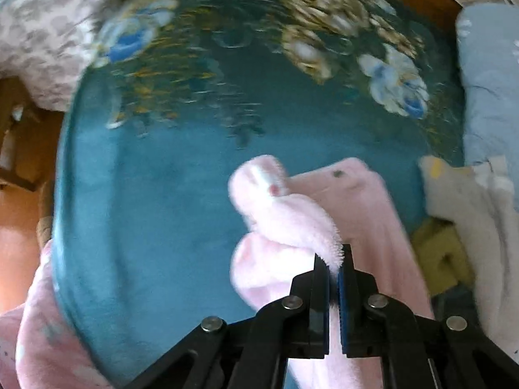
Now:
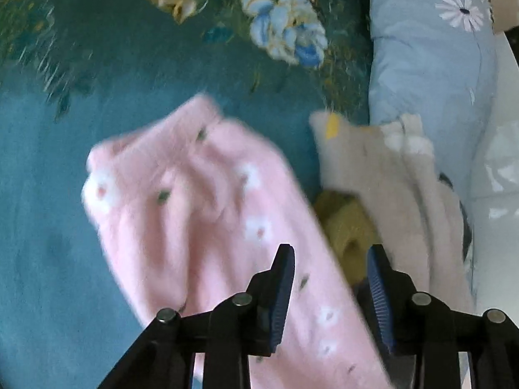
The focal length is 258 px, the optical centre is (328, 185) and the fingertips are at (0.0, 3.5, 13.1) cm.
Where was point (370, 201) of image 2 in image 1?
[461, 228]
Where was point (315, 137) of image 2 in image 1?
[423, 177]
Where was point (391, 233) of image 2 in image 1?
[475, 255]
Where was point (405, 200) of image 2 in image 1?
[488, 228]
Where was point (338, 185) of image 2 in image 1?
[439, 215]
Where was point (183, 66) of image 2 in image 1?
[327, 117]
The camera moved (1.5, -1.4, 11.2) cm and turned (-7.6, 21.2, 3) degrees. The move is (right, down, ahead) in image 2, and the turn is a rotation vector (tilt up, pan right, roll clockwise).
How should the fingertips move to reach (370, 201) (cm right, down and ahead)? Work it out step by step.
Same point in image 1: (461, 228)
Lens distortion: too large to triangulate
Depth by eye ≈ 32.5 cm
Right of the camera = (x − centre x) × depth ÷ focal length = (370 − 328) × 32.5 ÷ 258 = 5.3 cm
Down from the camera = (y − centre y) × depth ÷ focal length = (201 − 185) × 32.5 ÷ 258 = 2.0 cm
From the fingertips = (right, down, depth) − fingertips = (5.3, 2.0, 32.5) − (0.0, 3.5, 13.1) = (5.3, -1.5, 19.4) cm
Is that point where the fingertips would close? no
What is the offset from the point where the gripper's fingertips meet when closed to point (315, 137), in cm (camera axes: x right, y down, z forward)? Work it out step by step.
Same point in image 1: (423, 177)
Lens distortion: small
Corrected for the turn = (423, 177) rotated by (7.6, -21.2, -3) degrees = (323, 141)
Parallax in x = 323 − 315 = 8 px, too small to triangulate
Depth by eye ≈ 35.7 cm
Right of the camera ≈ -1.8 cm
Down from the camera ≈ -6.8 cm
From the fingertips = (right, down, depth) − fingertips = (-1.8, -6.8, 35.7) − (0.0, 3.5, 13.1) = (-1.8, -10.3, 22.6) cm
Is that point where the fingertips would close? no
